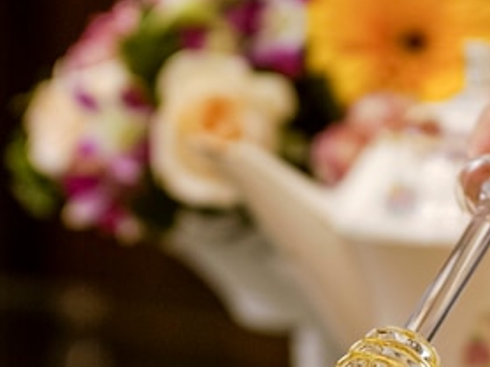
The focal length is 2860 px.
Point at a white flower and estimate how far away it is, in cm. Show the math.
Pixel: (211, 122)
Edges: (167, 192), (248, 65)
Span in the image = √((248 − 167)² + (192 − 65)²) = 151 px
Real span ≈ 6.7 cm
Distance = focal length × real span ÷ span in the image = 2860 × 6.7 ÷ 151 = 126.9 cm
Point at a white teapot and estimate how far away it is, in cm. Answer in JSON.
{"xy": [392, 273], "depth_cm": 109.1}
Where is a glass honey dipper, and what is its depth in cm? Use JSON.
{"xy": [406, 352], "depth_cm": 77.2}
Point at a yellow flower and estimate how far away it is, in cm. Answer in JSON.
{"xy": [403, 20], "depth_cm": 129.2}
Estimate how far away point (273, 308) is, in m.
1.340
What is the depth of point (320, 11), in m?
1.292
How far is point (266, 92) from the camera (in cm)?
128.8
